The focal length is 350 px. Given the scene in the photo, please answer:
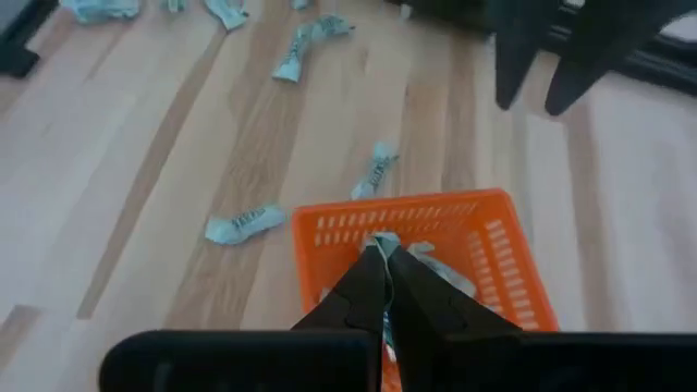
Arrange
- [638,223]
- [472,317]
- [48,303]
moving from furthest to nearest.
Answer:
[638,223] > [48,303] > [472,317]

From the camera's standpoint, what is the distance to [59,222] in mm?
235

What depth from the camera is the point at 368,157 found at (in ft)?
0.99

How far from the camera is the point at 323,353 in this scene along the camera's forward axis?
0.04m

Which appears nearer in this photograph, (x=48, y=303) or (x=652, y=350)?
(x=652, y=350)

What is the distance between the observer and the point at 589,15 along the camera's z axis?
17.4 centimetres

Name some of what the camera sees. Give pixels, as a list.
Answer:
- candy [380, 244]

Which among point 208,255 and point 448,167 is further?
point 448,167

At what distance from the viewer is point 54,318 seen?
214mm

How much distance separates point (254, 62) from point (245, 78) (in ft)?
0.07

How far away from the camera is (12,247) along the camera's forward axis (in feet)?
0.74

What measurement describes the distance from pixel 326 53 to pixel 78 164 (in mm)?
225

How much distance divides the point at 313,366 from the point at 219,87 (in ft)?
1.01

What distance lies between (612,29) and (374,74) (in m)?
0.21

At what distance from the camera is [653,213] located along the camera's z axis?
0.34 m

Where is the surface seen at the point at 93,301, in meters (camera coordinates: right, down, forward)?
(-0.162, 0.065, 0.221)

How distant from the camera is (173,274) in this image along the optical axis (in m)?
0.24

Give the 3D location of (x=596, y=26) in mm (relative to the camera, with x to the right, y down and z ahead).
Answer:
(118, -83, 169)
